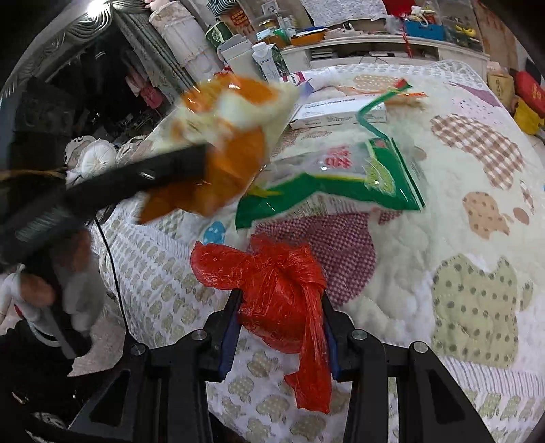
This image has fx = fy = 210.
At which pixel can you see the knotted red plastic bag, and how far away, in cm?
(283, 296), 9.3 centimetres
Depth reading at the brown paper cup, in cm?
Not in the image.
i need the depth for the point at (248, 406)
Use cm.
~10.4 centimetres.
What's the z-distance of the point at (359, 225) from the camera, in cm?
~14.2 centimetres.
